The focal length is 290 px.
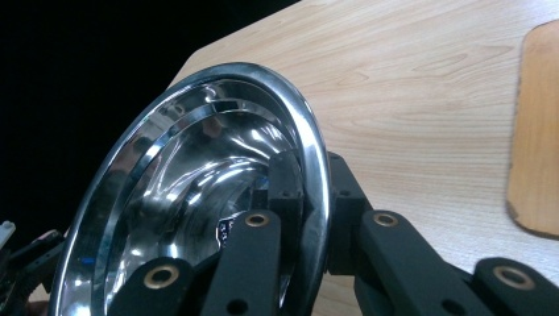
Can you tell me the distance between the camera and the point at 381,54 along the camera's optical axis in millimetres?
260

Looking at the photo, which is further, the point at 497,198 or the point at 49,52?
the point at 49,52

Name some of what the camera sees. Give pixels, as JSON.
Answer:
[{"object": "bowl", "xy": [197, 217]}]

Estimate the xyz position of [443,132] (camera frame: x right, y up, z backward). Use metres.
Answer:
(0.104, 0.016, -0.180)

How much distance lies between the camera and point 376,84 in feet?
0.790

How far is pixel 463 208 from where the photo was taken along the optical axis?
0.149 meters

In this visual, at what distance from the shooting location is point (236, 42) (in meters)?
0.520

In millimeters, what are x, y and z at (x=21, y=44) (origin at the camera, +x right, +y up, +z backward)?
(-782, 346, -867)

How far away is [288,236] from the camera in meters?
0.076

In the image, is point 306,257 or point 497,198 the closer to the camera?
point 306,257

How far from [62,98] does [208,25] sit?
0.740 metres

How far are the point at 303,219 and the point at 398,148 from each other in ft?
0.460

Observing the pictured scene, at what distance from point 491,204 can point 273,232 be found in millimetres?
132

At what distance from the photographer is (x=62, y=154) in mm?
923

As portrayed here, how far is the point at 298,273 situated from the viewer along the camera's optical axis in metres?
0.072

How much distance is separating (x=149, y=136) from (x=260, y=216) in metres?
0.126

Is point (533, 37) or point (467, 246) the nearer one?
point (467, 246)

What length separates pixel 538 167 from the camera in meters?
0.138
